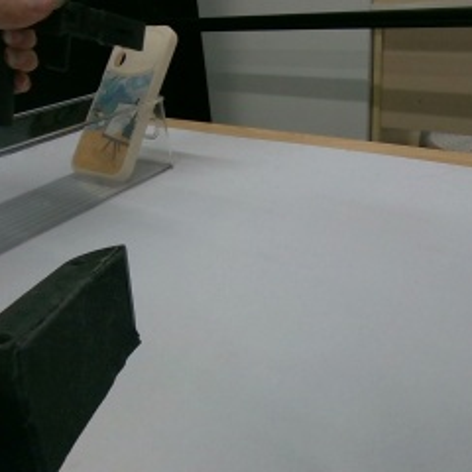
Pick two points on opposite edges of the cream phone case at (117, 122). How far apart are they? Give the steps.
Real span ≈ 16.7 cm
Edge pixels: (99, 175), (150, 26)
Span in pixels = sqrt((150 - 99)^2 + (175 - 26)^2) = 157 px
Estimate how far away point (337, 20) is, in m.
1.132
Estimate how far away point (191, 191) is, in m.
0.400
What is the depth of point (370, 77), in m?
1.455
